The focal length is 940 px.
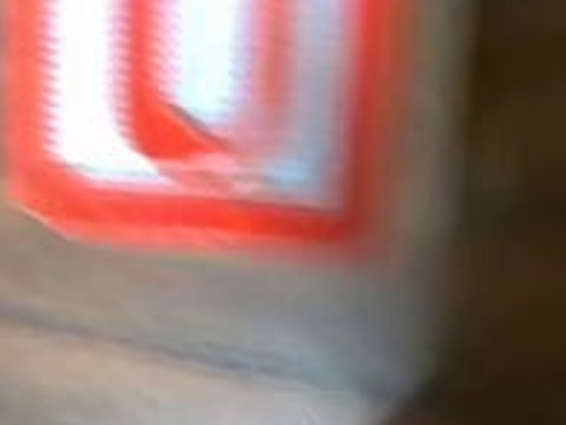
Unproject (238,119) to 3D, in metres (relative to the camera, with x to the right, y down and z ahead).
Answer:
(-0.003, -0.007, 0.071)

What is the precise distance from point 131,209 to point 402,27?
0.025 meters

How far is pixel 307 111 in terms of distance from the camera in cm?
6.9

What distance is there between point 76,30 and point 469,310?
0.157 ft

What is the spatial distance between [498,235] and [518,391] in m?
0.016

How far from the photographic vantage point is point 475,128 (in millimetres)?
95

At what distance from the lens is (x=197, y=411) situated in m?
0.107

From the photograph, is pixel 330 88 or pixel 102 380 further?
pixel 102 380

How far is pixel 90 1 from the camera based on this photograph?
74 millimetres

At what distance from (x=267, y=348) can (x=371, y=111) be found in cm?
4.3

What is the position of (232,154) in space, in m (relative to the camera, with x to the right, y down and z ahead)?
(-0.004, -0.004, 0.071)

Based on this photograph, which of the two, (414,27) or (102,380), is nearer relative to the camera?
(414,27)

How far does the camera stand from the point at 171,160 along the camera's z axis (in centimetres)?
7.3

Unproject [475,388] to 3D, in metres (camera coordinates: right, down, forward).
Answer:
(0.020, 0.019, 0.097)

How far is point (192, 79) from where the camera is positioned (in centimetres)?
7.2

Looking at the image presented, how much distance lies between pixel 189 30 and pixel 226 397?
0.049m

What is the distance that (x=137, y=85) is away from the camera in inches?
2.88

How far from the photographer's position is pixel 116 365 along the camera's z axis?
0.361 feet

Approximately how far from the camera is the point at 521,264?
0.309 ft
